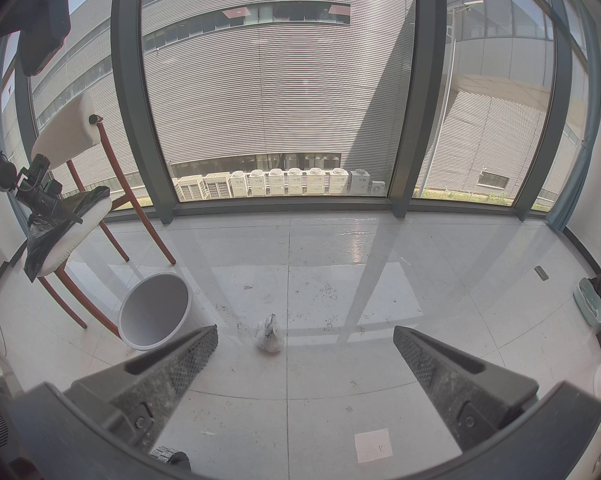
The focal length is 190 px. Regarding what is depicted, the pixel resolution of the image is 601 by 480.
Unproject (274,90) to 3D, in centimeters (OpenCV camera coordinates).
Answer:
(-13.4, -73.6, 76.7)

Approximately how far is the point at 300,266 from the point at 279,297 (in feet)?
0.572

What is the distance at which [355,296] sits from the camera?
67.8 cm

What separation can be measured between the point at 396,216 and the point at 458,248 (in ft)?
1.341

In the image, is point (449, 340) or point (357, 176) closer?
point (449, 340)

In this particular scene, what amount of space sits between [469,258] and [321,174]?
95.5cm

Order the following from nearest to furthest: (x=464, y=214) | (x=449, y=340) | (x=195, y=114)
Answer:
(x=449, y=340), (x=195, y=114), (x=464, y=214)

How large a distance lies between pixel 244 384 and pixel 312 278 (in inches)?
17.93

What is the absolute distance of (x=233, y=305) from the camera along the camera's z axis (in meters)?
0.662

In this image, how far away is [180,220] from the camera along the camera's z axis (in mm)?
1081

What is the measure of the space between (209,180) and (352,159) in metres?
0.860

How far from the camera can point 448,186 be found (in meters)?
1.070

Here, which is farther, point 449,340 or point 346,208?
point 346,208

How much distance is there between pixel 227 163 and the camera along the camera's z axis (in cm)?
99.6

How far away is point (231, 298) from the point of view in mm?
685

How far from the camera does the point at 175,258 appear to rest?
2.756 feet

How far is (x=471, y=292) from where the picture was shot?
24.87 inches

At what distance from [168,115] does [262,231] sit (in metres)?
0.863

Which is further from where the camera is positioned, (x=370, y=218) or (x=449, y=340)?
(x=370, y=218)

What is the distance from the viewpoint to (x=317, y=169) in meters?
1.036

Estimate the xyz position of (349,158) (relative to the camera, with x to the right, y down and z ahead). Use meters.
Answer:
(0.275, -0.466, 0.993)

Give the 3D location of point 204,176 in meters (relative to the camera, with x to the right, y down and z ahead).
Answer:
(-0.585, -0.383, 1.036)

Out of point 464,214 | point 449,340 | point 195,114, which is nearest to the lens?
point 449,340
